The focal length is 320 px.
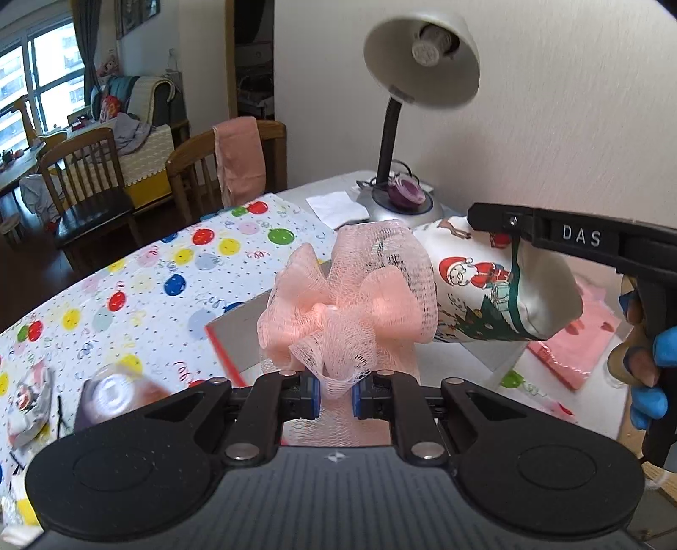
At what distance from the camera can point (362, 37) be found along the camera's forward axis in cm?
59.2

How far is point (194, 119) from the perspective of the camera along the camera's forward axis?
1.600 meters

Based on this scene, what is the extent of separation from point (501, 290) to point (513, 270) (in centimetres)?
1.1

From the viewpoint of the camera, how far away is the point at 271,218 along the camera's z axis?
0.566m

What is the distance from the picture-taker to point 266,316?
13.4 centimetres

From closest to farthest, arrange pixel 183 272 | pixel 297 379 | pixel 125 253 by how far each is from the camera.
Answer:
pixel 297 379, pixel 183 272, pixel 125 253

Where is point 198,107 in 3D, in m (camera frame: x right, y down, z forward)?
(-0.823, -1.047, 1.571)

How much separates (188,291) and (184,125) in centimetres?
161.7

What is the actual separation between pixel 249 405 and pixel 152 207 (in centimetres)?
190.4

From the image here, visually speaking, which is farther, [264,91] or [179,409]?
[264,91]

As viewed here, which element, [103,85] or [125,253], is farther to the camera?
[103,85]

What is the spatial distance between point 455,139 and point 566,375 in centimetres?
50.2

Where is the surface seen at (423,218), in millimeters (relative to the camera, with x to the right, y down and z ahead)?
(159, -113, 547)

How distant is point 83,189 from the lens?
119.1 cm

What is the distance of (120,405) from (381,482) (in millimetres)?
162

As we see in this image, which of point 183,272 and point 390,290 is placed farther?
point 183,272

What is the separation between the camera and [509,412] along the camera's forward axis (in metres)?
0.068

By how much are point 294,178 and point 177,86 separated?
1169mm

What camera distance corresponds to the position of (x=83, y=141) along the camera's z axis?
1.060 metres

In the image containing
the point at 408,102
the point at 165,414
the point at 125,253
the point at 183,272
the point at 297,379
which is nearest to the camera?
the point at 165,414

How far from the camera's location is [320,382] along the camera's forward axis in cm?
11.0

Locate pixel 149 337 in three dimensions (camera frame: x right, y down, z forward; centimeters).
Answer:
(-25.2, 7.5, 37.1)

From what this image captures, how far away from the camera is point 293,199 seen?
612 millimetres
